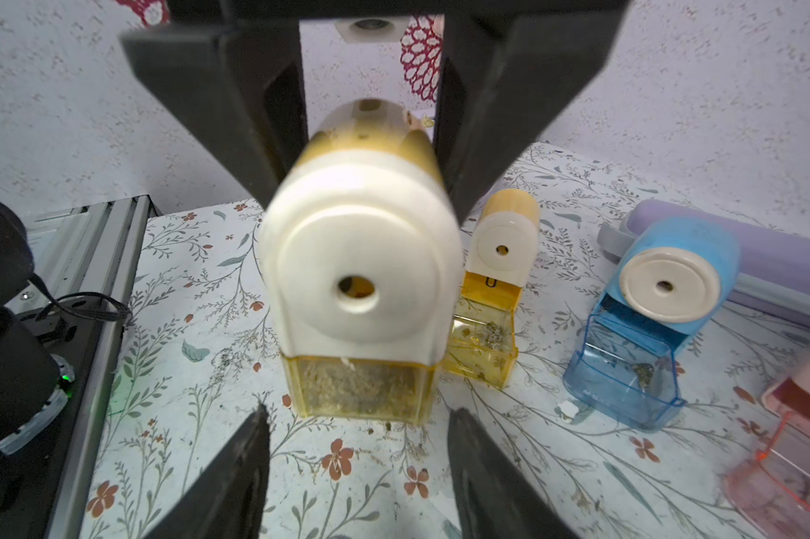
How would the gripper need to translate, in its own coordinates, for its tips to touch the yellow pencil sharpener @ x=360, y=250, in cm? Format: JSON Use signs: + is right and down and forward.

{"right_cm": 0.0, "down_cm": -6.1, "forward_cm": -0.7}

Looking at the image, how far left or right of the fingertips is the shavings, in cm? Format: JSON Count right as positive.

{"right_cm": -0.6}

Which way must you shift to be aligned with the blue sharpener @ x=673, y=274: left or right? Format: JSON

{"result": "right"}

how far in front of the tool tip is the blue sharpener @ x=673, y=274, along the approach
Give it in cm. Format: JSON

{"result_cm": 11.5}

